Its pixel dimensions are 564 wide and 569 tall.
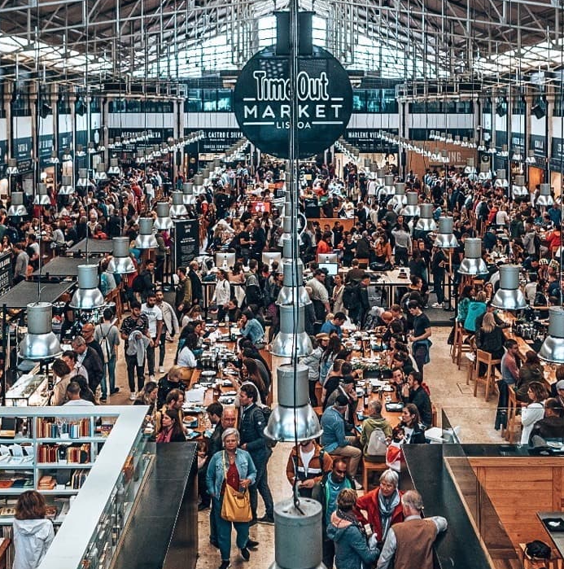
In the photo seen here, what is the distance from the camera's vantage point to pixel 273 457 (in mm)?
10244

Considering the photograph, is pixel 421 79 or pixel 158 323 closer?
pixel 158 323

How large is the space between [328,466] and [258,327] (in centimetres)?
420

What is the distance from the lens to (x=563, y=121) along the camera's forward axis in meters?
28.4

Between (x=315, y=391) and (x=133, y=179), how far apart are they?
23.6m

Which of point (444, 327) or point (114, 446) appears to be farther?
point (444, 327)

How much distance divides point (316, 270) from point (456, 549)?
27.7ft

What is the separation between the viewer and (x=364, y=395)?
10.4 metres

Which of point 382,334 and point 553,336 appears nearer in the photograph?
point 553,336

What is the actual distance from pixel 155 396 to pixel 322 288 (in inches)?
182

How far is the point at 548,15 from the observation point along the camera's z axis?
22.4 metres

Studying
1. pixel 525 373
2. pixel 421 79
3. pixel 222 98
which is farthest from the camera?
pixel 222 98

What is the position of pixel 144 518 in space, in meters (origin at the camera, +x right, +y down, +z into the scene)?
(-0.90, 1.53, 6.95)

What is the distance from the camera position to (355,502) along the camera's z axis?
6232 mm

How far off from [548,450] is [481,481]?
2.47 ft

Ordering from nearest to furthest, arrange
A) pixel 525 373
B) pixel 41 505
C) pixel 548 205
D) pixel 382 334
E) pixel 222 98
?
pixel 41 505
pixel 525 373
pixel 382 334
pixel 548 205
pixel 222 98

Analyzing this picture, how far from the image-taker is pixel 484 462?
7.83 metres

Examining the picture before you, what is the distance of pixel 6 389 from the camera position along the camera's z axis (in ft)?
35.3

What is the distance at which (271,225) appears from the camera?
2099 cm

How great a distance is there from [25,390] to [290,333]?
4005 millimetres

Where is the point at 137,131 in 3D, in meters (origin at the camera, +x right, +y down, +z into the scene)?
(-5.62, -5.97, 41.77)

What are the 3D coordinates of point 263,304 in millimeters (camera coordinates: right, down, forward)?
(-252, 264, 14382)

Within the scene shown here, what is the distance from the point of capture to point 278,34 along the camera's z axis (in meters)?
6.89
